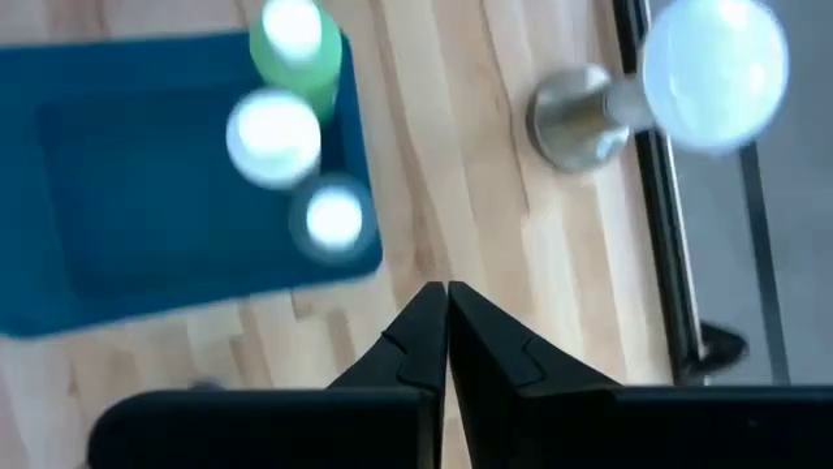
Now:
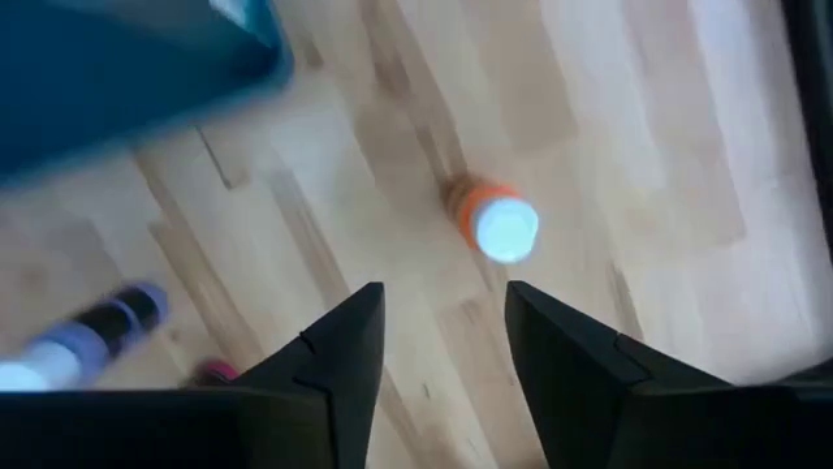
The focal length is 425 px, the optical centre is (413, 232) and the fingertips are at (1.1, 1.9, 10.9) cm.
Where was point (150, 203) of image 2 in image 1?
[237, 327]
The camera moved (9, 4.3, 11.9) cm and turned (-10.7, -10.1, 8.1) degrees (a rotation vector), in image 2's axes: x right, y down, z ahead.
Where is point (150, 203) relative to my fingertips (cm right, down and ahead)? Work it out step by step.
In image 1: (237, 327)
Lens distortion: small
Corrected for the turn = (237, 327) rotated by (10.7, 10.1, -8.1) degrees = (331, 260)
Shift in x = 331 - 150 = 181 px
Pixels from centre = 331 - 413 = -82 px
Depth = (focal length · move right - pixels from centre · move ahead) / shift = (425 · 9 - (-82) · 11.9) / 181 = (3825 - (-975.8)) / 181 = 4800.8 / 181 = 26.5 cm
Right of the camera ≈ -16.6 cm
Down from the camera ≈ -1.8 cm
From the fingertips = (right, down, depth) - fingertips = (-16.6, -1.8, 26.5) - (1.1, 1.9, 10.9) = (-17.7, -3.7, 15.6) cm
Would closing now pinch that exact spot? no
